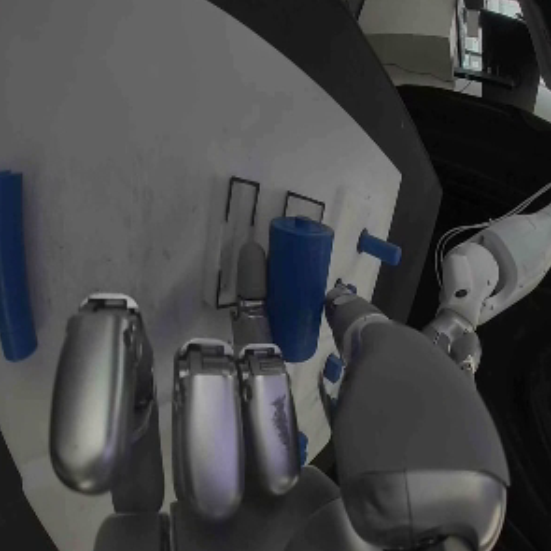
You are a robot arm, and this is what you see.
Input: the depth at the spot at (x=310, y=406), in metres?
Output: 0.289 metres
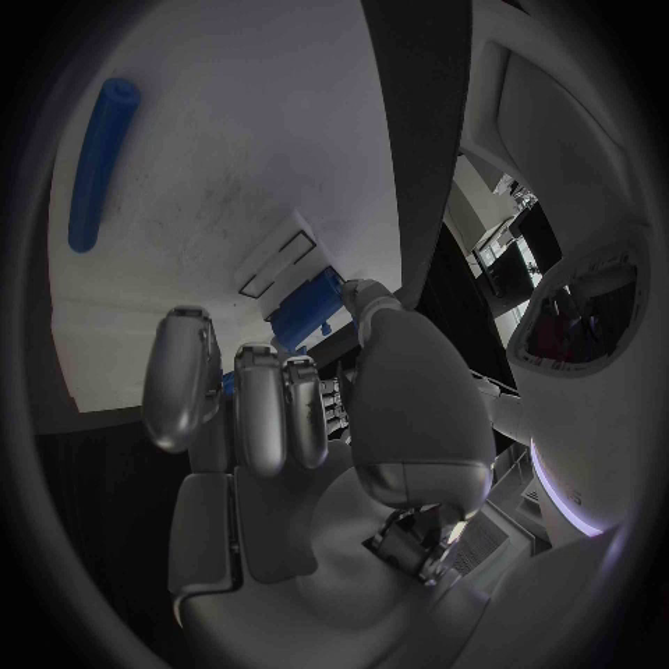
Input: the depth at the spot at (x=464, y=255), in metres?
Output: 1.193 metres
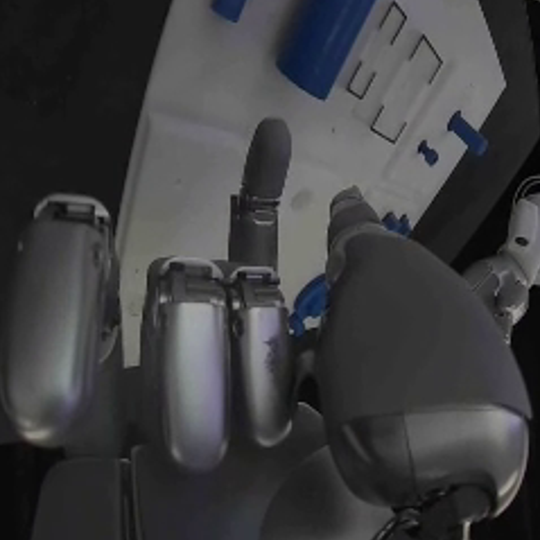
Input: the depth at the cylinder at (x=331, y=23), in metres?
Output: 0.123 metres
